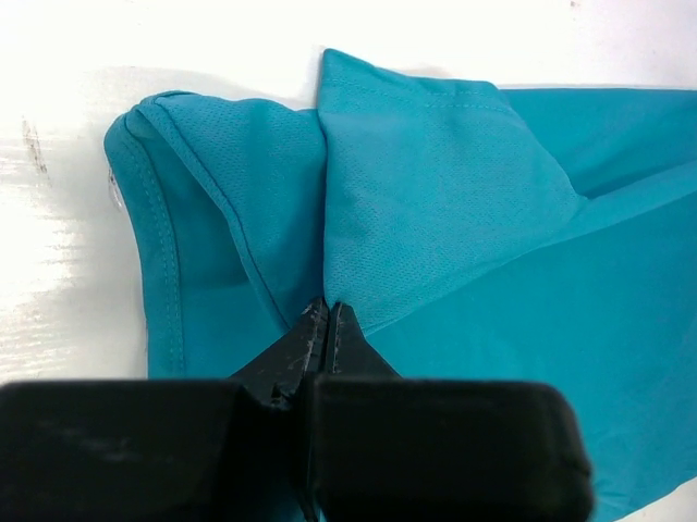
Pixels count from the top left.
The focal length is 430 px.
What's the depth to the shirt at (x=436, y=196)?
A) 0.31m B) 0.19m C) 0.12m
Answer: B) 0.19m
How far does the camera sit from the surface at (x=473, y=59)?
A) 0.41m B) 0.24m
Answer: B) 0.24m
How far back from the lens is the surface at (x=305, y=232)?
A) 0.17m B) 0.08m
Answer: A) 0.17m
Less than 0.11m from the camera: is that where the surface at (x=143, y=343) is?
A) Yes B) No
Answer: B) No
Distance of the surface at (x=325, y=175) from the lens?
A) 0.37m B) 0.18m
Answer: B) 0.18m
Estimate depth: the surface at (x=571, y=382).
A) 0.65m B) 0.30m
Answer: B) 0.30m
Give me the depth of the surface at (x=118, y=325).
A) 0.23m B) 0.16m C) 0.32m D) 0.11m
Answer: B) 0.16m
